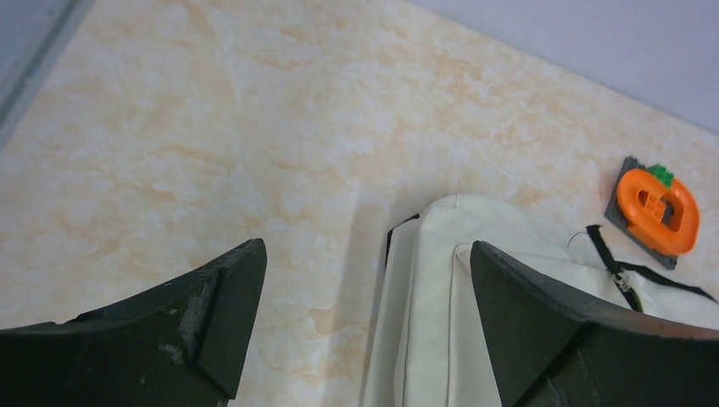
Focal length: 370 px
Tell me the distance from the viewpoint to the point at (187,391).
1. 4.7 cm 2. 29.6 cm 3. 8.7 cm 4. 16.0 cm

3.

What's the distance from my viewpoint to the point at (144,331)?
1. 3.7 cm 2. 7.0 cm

2.

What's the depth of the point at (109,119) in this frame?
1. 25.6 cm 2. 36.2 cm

2.

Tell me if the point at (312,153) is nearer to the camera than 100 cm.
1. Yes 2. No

1.

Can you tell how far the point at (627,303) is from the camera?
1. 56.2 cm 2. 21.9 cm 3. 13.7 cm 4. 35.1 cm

4.

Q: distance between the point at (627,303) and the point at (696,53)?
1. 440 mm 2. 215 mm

1.

